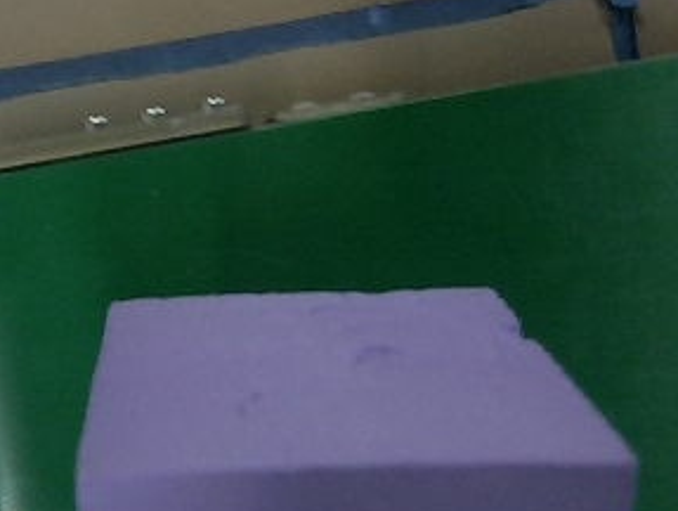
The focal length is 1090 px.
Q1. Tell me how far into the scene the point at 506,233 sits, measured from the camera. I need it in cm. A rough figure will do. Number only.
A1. 26

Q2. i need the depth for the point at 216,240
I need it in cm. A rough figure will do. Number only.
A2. 25

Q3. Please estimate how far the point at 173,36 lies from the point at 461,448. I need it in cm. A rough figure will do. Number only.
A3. 23

